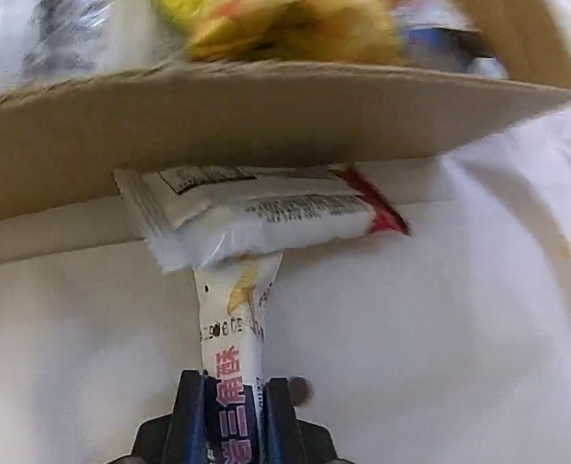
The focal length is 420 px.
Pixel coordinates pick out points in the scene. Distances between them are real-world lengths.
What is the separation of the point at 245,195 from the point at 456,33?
0.12m

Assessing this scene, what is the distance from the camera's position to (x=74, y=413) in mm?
109

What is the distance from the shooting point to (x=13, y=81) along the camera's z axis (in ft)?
0.26

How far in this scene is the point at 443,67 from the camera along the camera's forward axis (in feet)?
0.51

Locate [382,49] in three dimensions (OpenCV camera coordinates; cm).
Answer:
(2.9, -5.2, 11.1)

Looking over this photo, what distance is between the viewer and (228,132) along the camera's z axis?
108 mm

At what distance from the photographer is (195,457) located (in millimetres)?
77

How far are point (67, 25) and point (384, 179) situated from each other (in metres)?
0.14

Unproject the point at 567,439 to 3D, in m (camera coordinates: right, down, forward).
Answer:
(0.140, 0.092, 0.151)

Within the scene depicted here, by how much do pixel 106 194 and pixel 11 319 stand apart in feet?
0.17

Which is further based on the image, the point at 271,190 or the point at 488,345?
the point at 488,345

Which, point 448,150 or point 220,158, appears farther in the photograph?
point 448,150

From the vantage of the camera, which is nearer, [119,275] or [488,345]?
[119,275]

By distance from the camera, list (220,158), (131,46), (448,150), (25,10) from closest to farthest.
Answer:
(25,10) → (131,46) → (220,158) → (448,150)

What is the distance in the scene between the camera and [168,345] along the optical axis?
4.99 inches

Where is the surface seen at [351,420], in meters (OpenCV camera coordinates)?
(0.024, 0.063, 0.133)

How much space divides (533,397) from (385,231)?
10.3 cm

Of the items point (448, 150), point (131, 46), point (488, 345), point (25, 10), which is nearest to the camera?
point (25, 10)

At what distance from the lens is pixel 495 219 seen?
7.48 inches

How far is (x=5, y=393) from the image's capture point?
4.10 inches

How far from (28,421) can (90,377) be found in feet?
0.09

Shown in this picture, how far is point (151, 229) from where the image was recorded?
114mm

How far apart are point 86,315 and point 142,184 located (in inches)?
1.82
